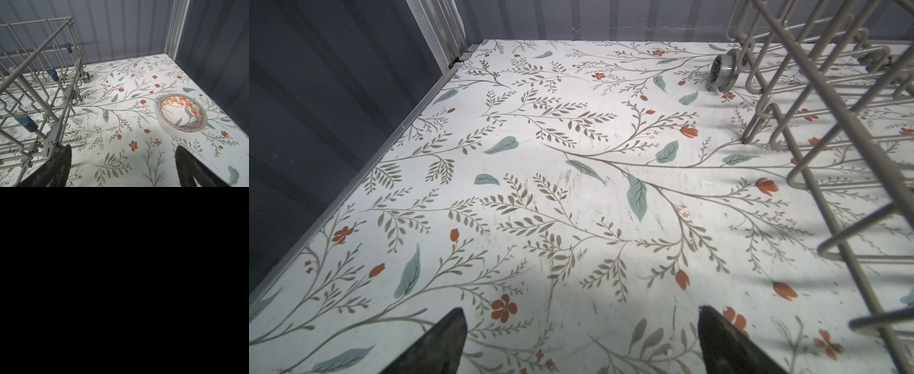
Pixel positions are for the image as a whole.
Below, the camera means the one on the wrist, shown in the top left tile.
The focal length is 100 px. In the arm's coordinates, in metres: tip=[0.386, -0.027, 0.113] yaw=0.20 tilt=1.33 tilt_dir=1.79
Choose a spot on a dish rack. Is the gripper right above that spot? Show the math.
Dish rack: at (28, 63)
Where the gripper would land: (126, 180)
Gap right in the image ≈ -0.089 m
Gap up in the image ≈ 0.056 m
Image right, in the arm's axes = (cos(yaw), sin(yaw)) = (cos(0.20), sin(0.20)) = (0.980, 0.199)
Image up, in the arm's axes = (-sin(yaw), cos(yaw)) = (-0.199, 0.980)
Move = gap right × image right + gap up × image up = -0.089 × (0.980, 0.199) + 0.056 × (-0.199, 0.980) = (-0.098, 0.037) m
Goal = tip + move = (0.386, -0.027) + (-0.098, 0.037) = (0.288, 0.010) m
Distance to move = √((-0.098)² + 0.037²) = 0.105 m
Lined up (within 0.02 m)? 0.105 ≥ 0.02, so no
